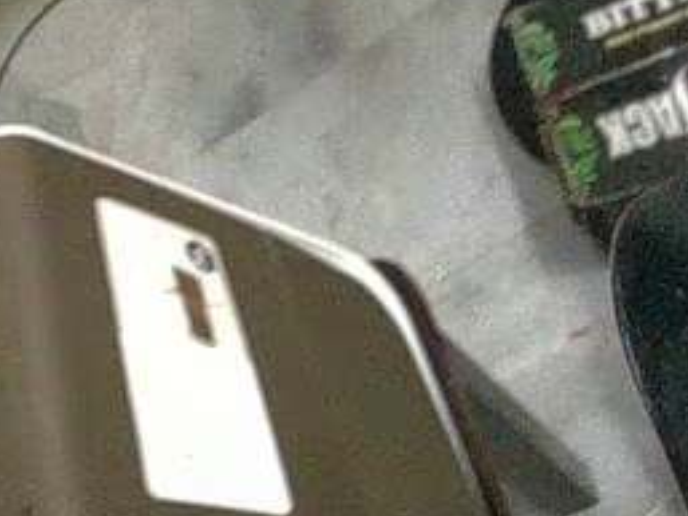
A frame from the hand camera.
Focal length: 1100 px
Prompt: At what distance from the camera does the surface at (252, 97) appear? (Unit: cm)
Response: 121 centimetres

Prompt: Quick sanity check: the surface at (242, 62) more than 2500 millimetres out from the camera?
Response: No

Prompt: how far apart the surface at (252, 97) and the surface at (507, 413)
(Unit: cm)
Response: 57 centimetres

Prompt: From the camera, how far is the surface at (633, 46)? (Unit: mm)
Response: 865 millimetres

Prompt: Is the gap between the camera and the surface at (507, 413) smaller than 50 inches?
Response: Yes

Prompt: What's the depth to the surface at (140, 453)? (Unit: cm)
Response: 27 centimetres

